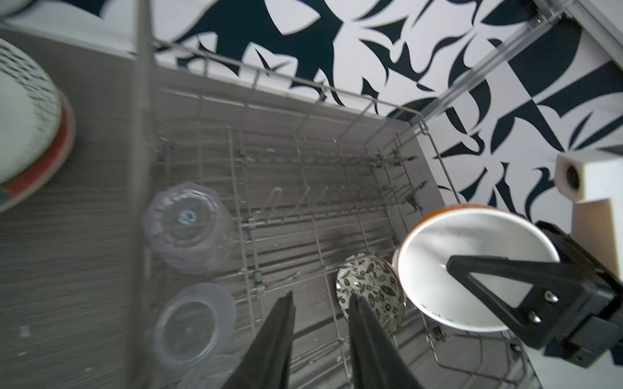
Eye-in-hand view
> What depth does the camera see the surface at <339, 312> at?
379 mm
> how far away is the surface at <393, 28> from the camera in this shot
501 mm
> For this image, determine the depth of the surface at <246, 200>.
375 mm
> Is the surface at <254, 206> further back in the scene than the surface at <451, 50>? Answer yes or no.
no
